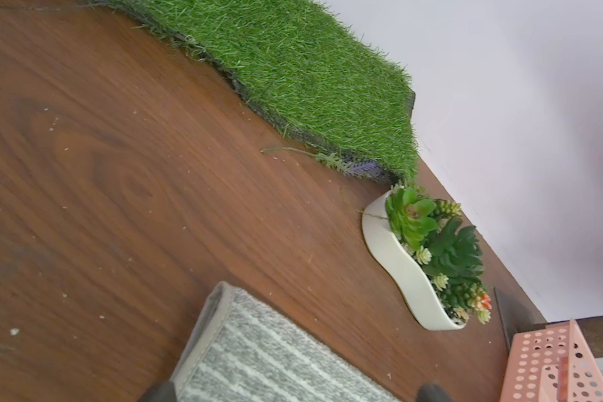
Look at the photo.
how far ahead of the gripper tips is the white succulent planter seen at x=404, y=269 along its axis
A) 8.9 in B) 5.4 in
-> A
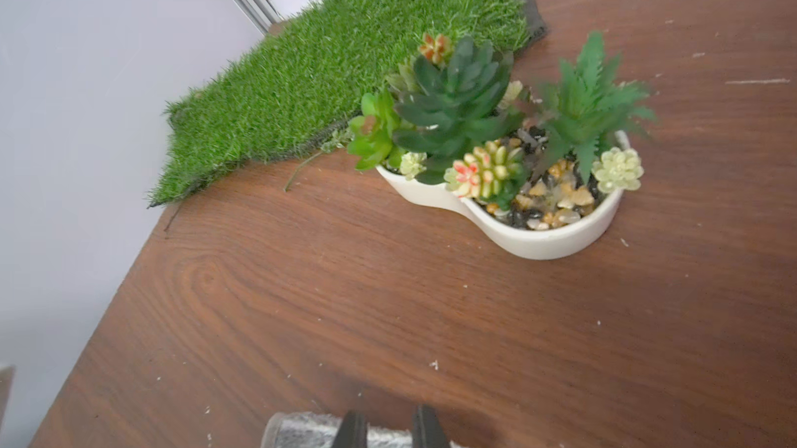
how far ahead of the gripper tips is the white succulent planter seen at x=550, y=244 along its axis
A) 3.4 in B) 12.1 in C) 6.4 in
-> A
